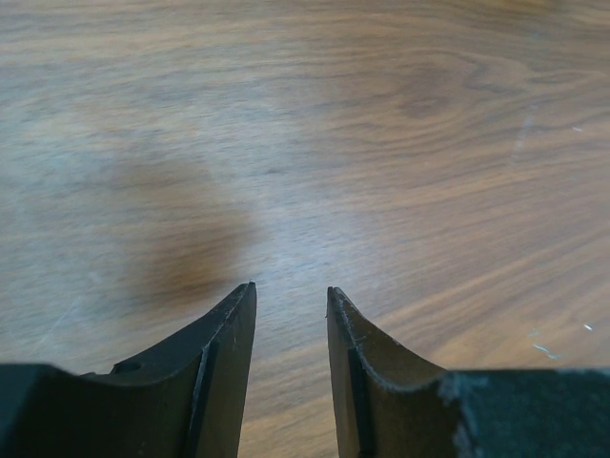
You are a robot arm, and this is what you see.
Of the two, the surface at (191, 62) and the surface at (496, 210), which one is farther back? Answer: surface at (496, 210)
Is the surface at (112, 248) nearer to the camera than the surface at (402, 263), or the other way round? Answer: surface at (112, 248)
Depth check: which is nearer the camera, the surface at (355, 328) or the surface at (144, 272)? Answer: surface at (355, 328)
Give me the range from the camera to the surface at (127, 176). (in millimeters) A rough figure will do. Leave out the unit. Answer: 170
